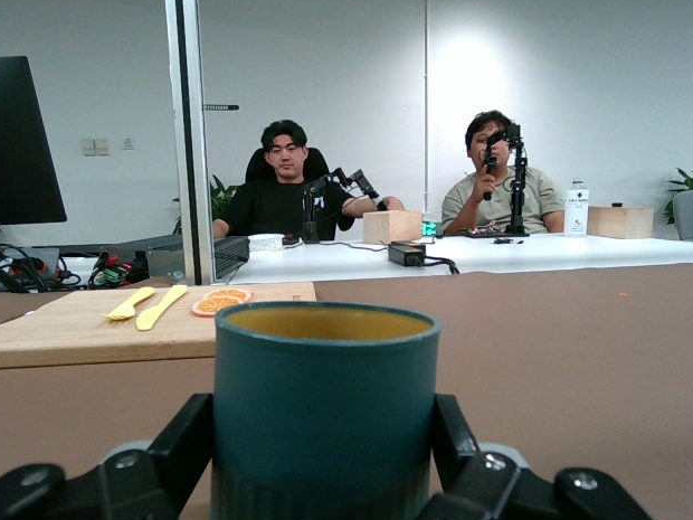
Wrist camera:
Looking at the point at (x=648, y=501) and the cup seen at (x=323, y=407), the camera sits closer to the cup seen at (x=323, y=407).
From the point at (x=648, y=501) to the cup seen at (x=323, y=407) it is seven inches.
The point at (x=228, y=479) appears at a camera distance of five inches.
